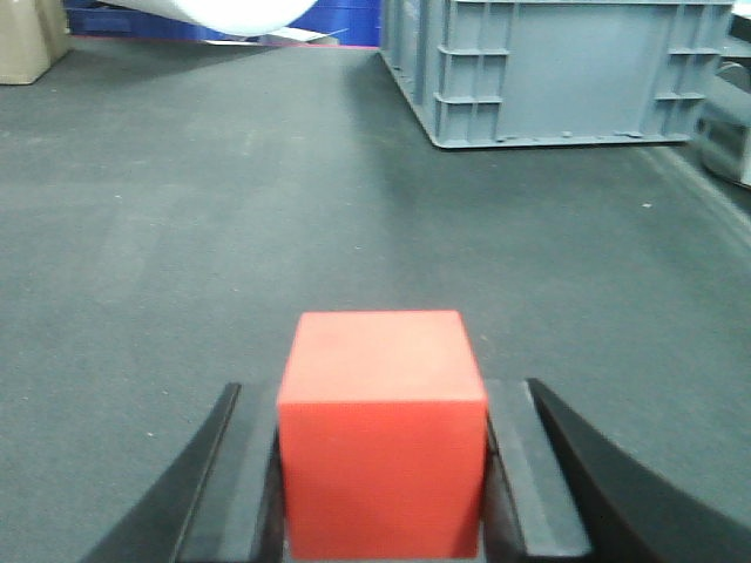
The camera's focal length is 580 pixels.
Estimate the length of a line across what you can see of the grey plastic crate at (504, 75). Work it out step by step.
Actual size: about 54.0 cm
Edges: (392, 75), (712, 75)
Size in pixels = 712 - 392 = 320 px
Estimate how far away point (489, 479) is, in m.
0.110
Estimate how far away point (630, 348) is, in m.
0.504
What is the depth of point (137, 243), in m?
0.625
